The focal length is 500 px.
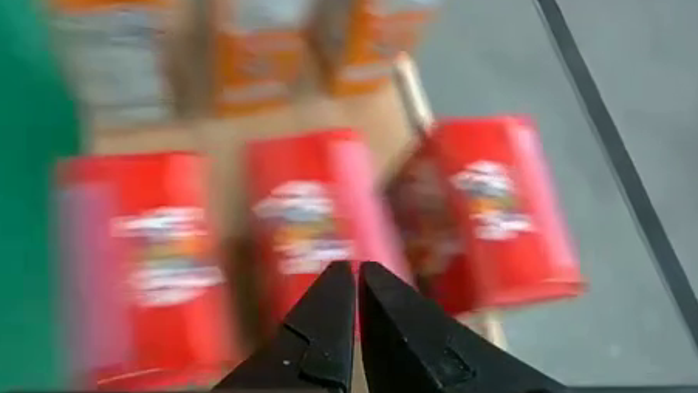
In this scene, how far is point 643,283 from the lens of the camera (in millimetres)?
1320

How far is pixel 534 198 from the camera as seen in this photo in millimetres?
182

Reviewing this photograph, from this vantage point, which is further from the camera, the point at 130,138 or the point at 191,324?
the point at 130,138

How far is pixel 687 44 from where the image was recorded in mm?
1696

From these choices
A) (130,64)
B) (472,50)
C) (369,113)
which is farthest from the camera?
(472,50)

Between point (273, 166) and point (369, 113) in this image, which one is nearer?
point (273, 166)

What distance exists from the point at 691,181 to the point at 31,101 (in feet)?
5.44

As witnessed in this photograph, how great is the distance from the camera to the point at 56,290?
0.28 meters

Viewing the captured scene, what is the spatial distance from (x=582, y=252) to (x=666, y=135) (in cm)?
51.3

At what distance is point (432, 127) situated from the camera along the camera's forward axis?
19.0cm

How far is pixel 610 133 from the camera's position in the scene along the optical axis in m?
1.48

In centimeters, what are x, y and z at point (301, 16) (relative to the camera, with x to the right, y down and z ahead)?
(-2.2, -8.3, 23.3)

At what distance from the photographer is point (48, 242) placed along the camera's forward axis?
286 mm

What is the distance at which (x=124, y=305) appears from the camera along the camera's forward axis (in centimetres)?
13.5

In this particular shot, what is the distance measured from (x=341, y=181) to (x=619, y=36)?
5.792 ft

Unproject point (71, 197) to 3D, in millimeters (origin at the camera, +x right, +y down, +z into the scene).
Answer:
(-82, 0, 143)

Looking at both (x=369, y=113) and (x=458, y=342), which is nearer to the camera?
(x=458, y=342)

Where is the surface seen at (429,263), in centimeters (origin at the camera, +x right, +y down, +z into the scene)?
(3.2, 2.7, 20.4)

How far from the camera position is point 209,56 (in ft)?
0.81

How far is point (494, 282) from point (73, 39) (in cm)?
18.7

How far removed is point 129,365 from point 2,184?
226 mm

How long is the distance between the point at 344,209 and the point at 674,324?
1432 mm

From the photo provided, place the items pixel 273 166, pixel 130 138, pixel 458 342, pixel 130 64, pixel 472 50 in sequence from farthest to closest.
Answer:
1. pixel 472 50
2. pixel 130 138
3. pixel 130 64
4. pixel 273 166
5. pixel 458 342
